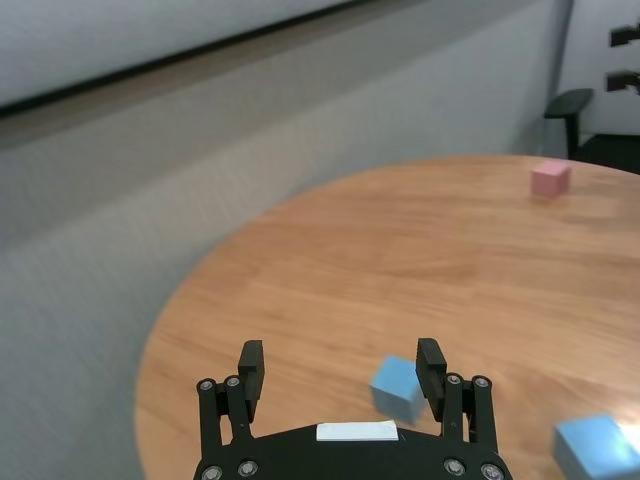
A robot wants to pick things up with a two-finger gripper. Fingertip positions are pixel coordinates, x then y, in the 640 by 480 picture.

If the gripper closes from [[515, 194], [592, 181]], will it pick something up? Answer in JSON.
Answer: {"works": true}

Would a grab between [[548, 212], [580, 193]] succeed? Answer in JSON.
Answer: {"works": false, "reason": "misses"}

